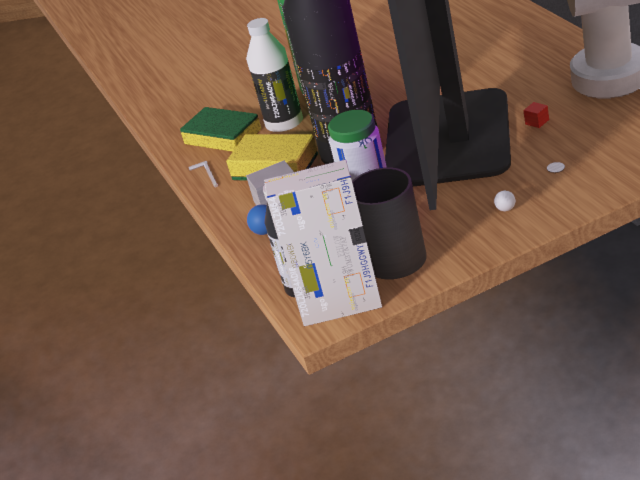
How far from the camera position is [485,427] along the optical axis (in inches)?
98.19

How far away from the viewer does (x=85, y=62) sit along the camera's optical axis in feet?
7.036

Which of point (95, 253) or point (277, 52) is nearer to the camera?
point (277, 52)

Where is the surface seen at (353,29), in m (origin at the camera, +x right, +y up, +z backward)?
(0.044, 0.275, -1.582)

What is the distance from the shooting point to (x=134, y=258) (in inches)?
129.32

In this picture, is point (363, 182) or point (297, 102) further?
point (297, 102)

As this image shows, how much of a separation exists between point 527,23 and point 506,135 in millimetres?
343

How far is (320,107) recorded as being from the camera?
1623 millimetres

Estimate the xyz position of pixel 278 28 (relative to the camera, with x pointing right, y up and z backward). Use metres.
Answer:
(-0.071, 0.364, -2.085)

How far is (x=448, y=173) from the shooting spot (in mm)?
1587

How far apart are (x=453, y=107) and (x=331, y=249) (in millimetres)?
361

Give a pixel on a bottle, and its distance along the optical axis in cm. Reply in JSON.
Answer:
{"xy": [272, 78], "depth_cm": 174.3}

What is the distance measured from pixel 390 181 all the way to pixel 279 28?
71.5cm

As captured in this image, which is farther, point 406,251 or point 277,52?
point 277,52

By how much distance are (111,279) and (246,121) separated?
1.537m

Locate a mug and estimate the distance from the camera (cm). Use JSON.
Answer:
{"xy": [390, 222], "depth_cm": 139.9}

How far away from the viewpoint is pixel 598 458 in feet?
7.748

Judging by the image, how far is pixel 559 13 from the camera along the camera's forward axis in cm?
283.7

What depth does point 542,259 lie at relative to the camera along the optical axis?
1452mm
